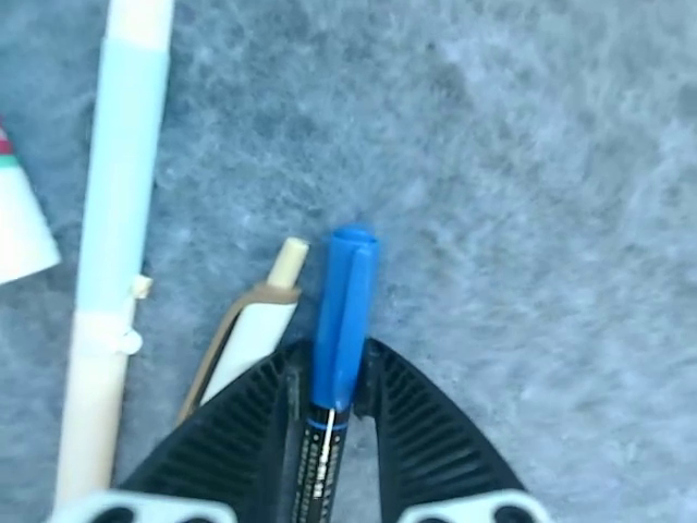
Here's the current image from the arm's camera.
the light blue pen seen at <114, 218> range from camera	10.4 cm
the blue marker seen at <343, 306> range from camera	10.5 cm
the surface at <577, 259> range from camera	11.4 cm
the surface at <61, 180> range from camera	11.1 cm
the surface at <359, 478> range from camera	12.8 cm
the surface at <10, 417> range from camera	12.6 cm
